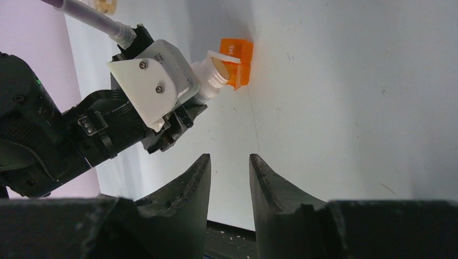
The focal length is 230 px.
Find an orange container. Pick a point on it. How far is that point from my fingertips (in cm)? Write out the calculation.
Where the fingertips would meet: at (230, 157), depth ≈ 14.9 cm
Orange container: at (236, 48), depth ≈ 28.8 cm
Ahead = object depth - fingertip depth = 28.8 - 14.9 = 13.9 cm
Right of the fingertips ≈ 0.7 cm
Down from the fingertips ≈ -11.9 cm
Straight-line distance = √(ahead² + right² + down²) = √(13.9² + 0.7² + (-11.9)²) = 18.3 cm
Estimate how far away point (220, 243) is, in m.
0.398
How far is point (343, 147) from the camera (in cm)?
24.5
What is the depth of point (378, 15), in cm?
20.6
